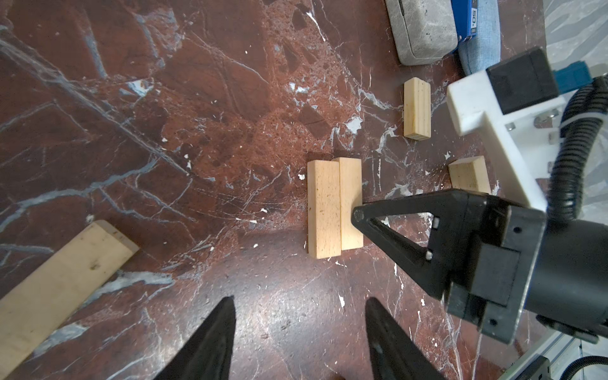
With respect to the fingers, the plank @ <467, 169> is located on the right.
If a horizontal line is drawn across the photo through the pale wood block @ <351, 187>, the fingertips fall below it.
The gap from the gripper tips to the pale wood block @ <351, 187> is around 11.7 centimeters.
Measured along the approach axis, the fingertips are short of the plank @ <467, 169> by 18.2 centimeters.
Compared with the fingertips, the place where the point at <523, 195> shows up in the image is higher.
